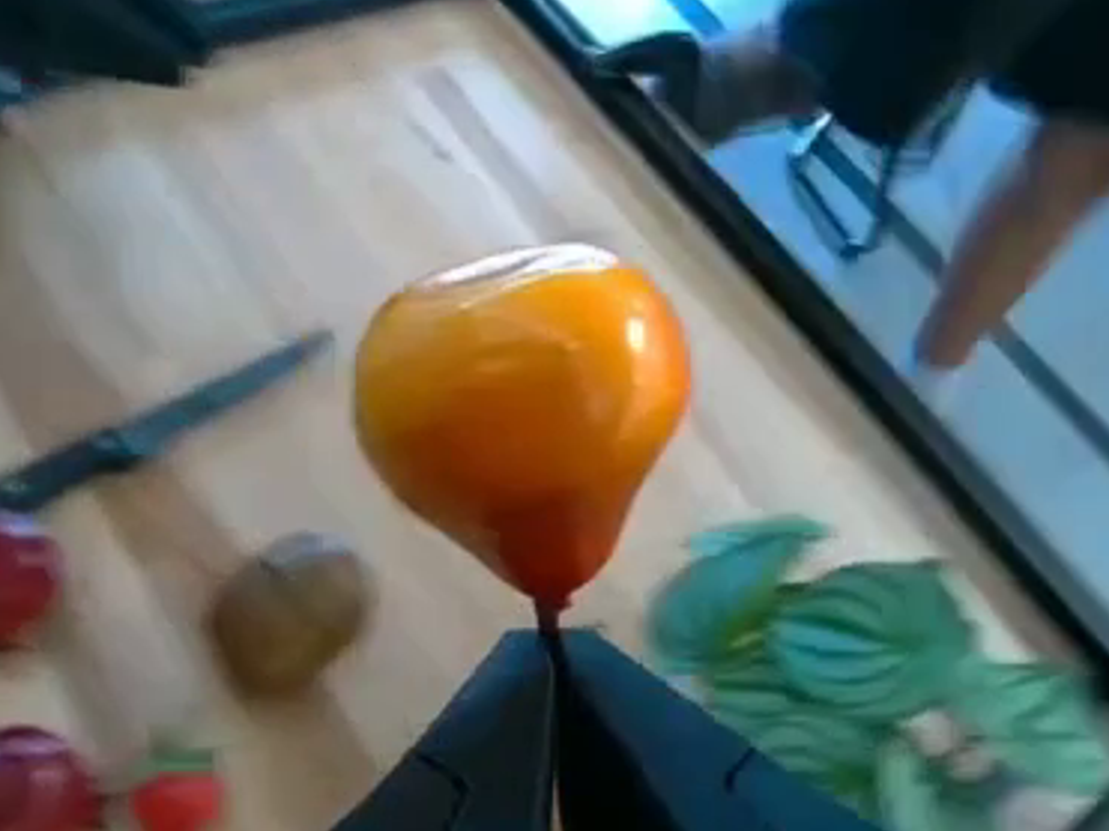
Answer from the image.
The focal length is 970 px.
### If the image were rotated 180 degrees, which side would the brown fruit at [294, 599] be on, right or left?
Right

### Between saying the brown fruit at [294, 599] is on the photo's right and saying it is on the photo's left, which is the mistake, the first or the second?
The first

